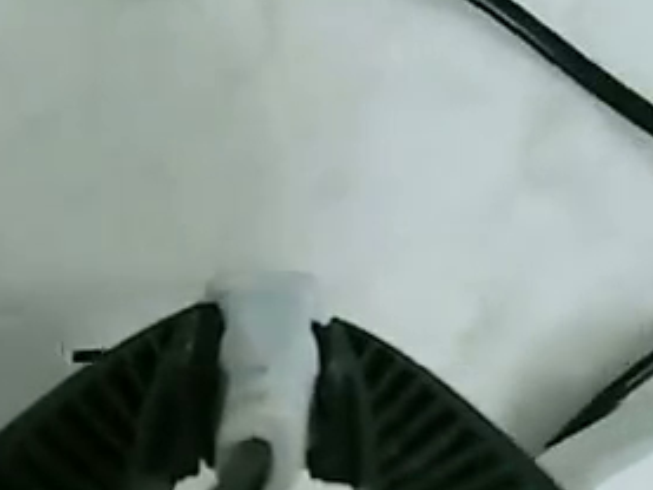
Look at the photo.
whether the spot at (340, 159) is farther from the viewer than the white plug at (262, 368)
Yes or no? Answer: Yes.
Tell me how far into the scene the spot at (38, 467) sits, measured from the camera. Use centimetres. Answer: 10 centimetres.
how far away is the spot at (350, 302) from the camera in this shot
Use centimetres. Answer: 19 centimetres.
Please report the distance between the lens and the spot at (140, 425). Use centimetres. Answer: 11 centimetres.
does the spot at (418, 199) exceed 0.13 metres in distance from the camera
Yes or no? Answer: Yes.
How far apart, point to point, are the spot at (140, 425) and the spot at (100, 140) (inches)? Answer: 3 inches.
